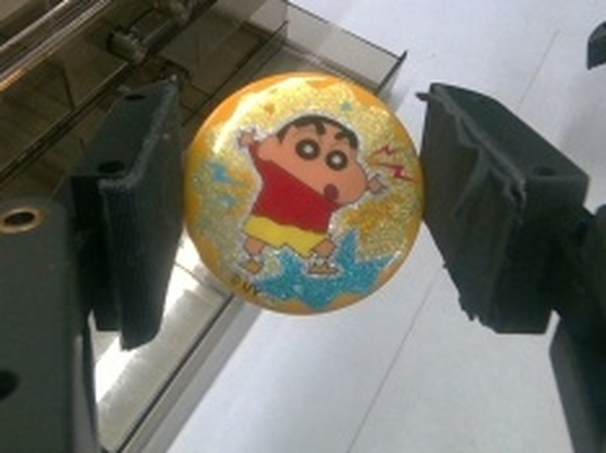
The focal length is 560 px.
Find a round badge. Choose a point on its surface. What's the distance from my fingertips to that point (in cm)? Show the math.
Where the fingertips would meet: at (289, 157), depth ≈ 10.8 cm
Round badge: at (304, 182), depth ≈ 9.4 cm
Ahead = object depth - fingertip depth = 9.4 - 10.8 = -1.4 cm
Right of the fingertips ≈ 0.2 cm
Down from the fingertips ≈ 0.5 cm
Total distance = √(ahead² + right² + down²) = √((-1.4)² + 0.2² + 0.5²) = 1.5 cm
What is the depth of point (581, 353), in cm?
7.5
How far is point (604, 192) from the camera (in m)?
0.280
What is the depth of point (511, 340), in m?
0.230
